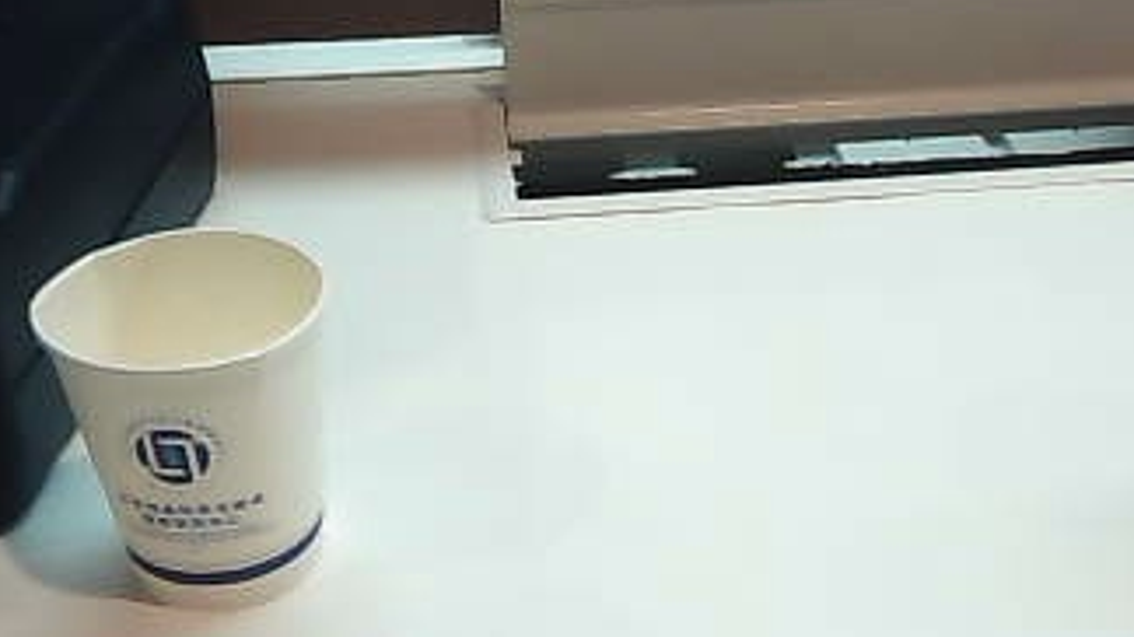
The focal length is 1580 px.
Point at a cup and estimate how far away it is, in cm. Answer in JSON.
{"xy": [176, 334], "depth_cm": 44.0}
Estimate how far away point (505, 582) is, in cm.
44.4
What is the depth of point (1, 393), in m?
0.446
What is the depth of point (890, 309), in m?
0.566
